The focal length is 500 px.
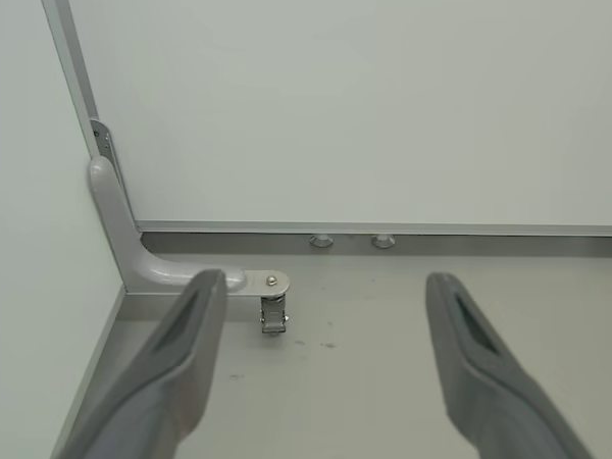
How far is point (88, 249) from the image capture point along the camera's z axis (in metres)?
0.525

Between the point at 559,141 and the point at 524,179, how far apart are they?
6.5cm

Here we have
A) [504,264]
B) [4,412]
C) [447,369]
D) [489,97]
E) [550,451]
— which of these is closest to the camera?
[550,451]

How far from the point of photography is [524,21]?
1.848ft

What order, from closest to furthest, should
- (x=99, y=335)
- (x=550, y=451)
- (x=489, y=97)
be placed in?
(x=550, y=451) → (x=99, y=335) → (x=489, y=97)

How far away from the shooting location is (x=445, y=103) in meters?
0.621

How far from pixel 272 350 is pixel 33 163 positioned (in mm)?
363

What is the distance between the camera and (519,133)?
646mm

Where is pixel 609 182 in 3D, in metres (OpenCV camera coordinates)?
(0.426, -0.067, 0.692)

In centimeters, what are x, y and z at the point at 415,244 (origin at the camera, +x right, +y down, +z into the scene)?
(18.3, 2.5, 82.3)

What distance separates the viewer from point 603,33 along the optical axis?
0.571 m

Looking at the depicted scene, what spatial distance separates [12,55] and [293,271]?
473mm

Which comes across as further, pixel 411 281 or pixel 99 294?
pixel 411 281

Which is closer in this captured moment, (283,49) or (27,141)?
(27,141)

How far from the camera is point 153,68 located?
591 millimetres

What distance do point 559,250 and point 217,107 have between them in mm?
591

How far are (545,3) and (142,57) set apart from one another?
0.454 m

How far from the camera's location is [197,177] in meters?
0.680

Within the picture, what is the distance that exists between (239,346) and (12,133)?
37.4 centimetres

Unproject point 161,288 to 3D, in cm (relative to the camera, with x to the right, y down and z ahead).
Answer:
(-17.8, 7.3, 61.5)

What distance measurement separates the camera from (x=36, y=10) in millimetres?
425

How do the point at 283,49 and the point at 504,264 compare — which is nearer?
the point at 283,49

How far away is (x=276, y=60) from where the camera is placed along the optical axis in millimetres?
588
